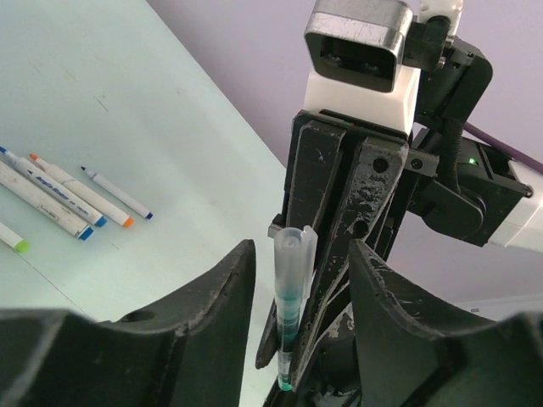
Estimate the true distance between pixel column 247, row 80 and pixel column 344, row 19. Write numbers in words.
Five hundred sixty-six millimetres

What's the range from the camera to pixel column 247, row 80? Write numbers in words.
Six hundred eighty-six millimetres

What's the camera depth reading for pixel column 229, row 242? Write numbers in words.
Four hundred ninety-five millimetres

Between pixel column 520, row 252 and pixel column 430, row 109, what's closest to the camera?
Pixel column 430, row 109

Give the 3D distance separating pixel column 167, row 188 and pixel column 430, row 109. Write numbers in words.
Three hundred forty millimetres

How far back from the lens is pixel column 167, row 188? Write numbers in words.
Four hundred seventy-two millimetres

So how far is pixel column 520, row 252 from pixel column 323, row 270? Write numbers in words.
Six hundred twenty millimetres

